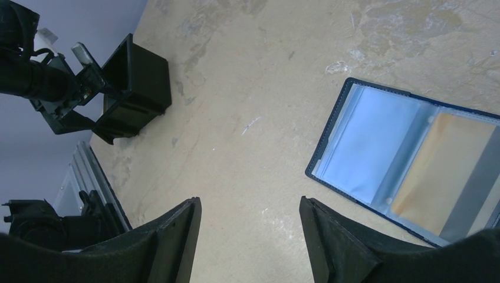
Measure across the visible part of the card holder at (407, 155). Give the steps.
Actual span ≈ 10.5 cm
Edges: (395, 222), (427, 98)
Span in the image = sqrt((427 - 395)^2 + (222 - 98)^2) = 128 px
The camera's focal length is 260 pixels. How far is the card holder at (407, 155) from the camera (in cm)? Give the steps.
Depth = focal length * actual span / span in the image = 260 * 10.5 / 128 = 21.3 cm
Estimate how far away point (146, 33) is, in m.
0.564
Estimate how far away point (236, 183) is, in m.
0.322
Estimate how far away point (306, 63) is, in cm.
28.9
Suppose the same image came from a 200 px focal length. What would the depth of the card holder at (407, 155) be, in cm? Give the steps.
Depth = focal length * actual span / span in the image = 200 * 10.5 / 128 = 16.4 cm
